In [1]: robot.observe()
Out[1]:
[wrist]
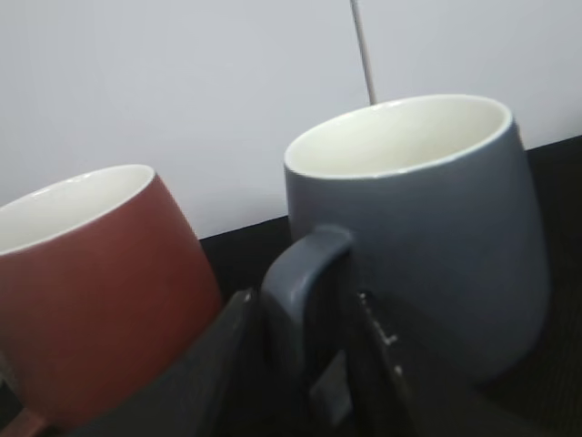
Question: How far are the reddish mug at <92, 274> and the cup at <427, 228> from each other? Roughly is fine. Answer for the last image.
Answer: 11cm

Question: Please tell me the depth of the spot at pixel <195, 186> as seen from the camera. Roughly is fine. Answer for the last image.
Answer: 32cm

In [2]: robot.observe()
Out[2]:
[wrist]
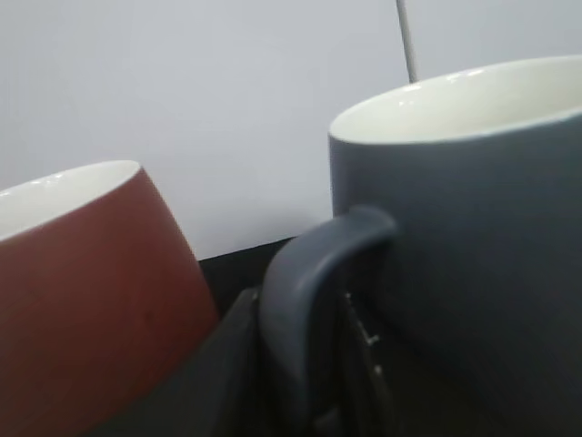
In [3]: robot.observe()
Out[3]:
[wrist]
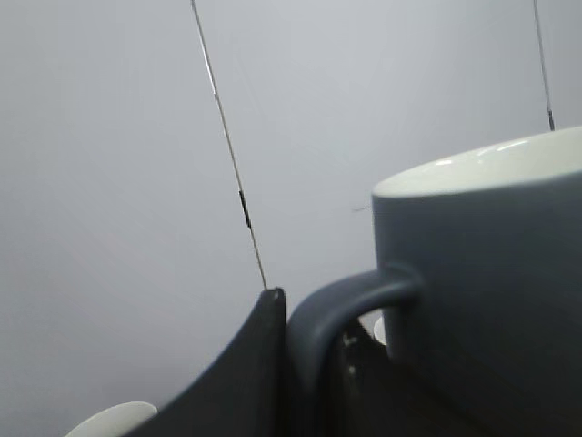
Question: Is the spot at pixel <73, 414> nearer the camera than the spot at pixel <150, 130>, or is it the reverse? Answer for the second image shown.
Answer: The spot at pixel <73, 414>

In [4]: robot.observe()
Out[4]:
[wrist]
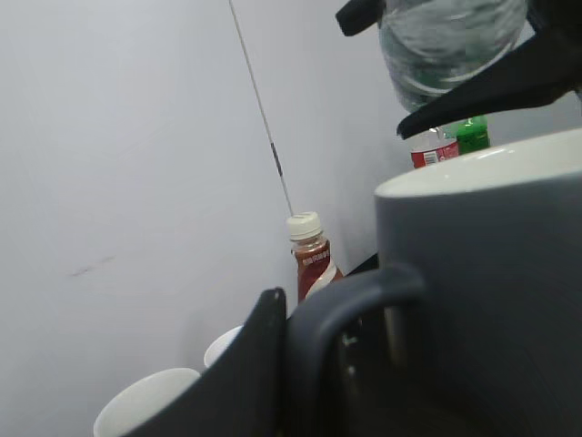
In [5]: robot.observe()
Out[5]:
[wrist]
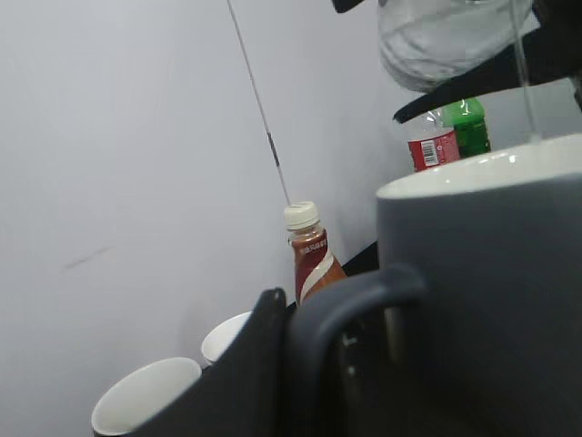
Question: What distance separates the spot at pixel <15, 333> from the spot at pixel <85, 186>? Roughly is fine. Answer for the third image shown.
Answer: 16cm

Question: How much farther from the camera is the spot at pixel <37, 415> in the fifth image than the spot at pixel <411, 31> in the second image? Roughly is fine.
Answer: 16cm

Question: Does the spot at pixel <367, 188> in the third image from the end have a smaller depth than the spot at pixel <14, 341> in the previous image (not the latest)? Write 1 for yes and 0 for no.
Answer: 0

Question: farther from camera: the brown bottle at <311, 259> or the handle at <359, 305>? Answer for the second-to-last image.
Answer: The brown bottle

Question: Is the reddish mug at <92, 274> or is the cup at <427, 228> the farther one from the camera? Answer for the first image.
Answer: The reddish mug

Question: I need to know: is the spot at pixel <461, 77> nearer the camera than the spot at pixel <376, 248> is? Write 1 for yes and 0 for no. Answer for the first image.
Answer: 0

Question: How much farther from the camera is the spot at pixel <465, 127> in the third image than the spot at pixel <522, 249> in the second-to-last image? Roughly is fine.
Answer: 47cm

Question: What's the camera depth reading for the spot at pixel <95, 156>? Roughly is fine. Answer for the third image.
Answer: 45cm

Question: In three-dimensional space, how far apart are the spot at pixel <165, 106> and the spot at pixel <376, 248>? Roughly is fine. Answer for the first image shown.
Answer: 22cm

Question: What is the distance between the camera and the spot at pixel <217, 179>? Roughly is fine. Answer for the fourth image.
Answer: 54cm

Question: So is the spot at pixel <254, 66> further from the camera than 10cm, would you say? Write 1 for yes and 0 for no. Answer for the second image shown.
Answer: 1

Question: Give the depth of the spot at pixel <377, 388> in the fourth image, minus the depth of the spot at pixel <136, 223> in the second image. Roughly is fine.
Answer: -7cm

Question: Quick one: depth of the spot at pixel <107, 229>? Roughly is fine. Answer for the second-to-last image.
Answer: 45cm

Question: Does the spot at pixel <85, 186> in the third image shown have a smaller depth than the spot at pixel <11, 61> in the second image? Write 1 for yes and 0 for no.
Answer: 0

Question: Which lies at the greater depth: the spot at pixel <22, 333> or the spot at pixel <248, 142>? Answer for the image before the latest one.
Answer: The spot at pixel <248, 142>

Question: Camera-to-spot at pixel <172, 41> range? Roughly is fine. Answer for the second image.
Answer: 25cm

